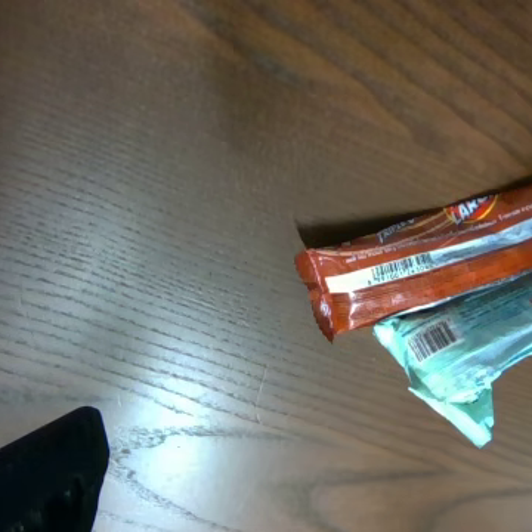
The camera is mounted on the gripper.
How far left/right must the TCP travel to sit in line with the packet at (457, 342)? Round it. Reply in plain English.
Maybe 0.06 m right.
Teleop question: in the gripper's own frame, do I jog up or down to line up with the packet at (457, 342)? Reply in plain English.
To aim directly at the packet at (457, 342), the end effector must shift, in its own frame, down.
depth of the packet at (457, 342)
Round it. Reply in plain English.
The camera is 0.25 m from the packet at (457, 342).
